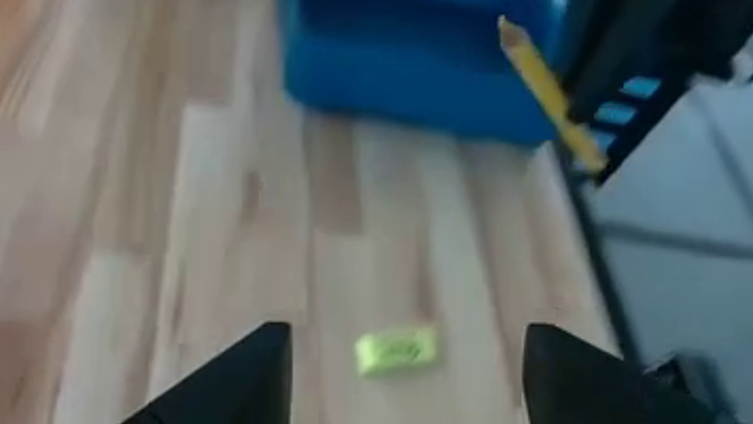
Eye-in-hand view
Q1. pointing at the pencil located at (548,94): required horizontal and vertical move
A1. Right by 2.4 inches; up by 0.7 inches.

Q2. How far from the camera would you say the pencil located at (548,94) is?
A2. 10.2 inches.

